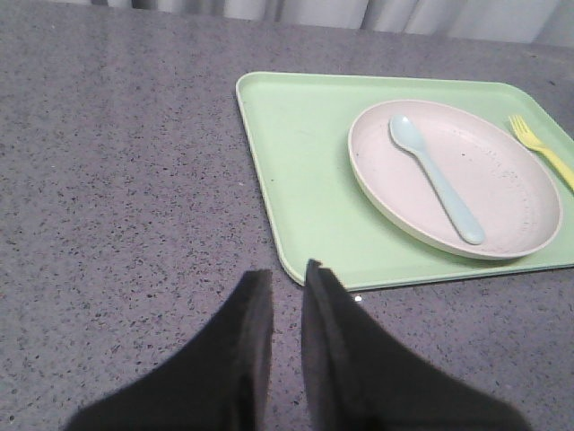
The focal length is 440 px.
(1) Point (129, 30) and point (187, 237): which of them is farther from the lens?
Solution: Point (129, 30).
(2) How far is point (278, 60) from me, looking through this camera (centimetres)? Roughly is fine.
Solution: 53 cm.
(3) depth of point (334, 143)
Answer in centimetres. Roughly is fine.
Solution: 44 cm.
